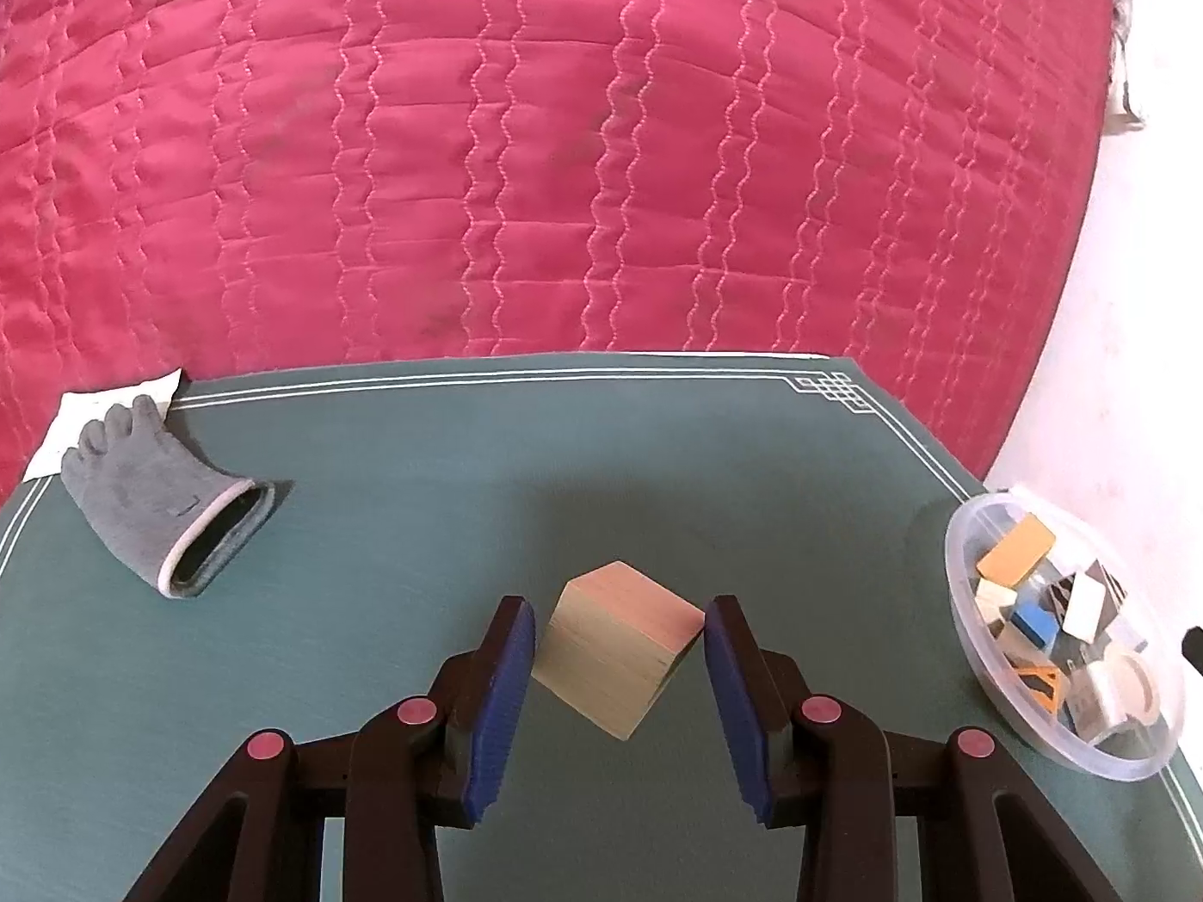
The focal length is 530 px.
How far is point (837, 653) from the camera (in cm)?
23.3
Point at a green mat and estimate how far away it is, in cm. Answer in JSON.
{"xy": [414, 484], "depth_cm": 28.3}
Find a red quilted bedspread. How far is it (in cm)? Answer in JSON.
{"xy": [534, 123], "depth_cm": 32.3}
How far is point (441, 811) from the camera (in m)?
0.063
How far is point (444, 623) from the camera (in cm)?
21.7
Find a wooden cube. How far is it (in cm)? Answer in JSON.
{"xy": [616, 646], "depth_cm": 11.0}
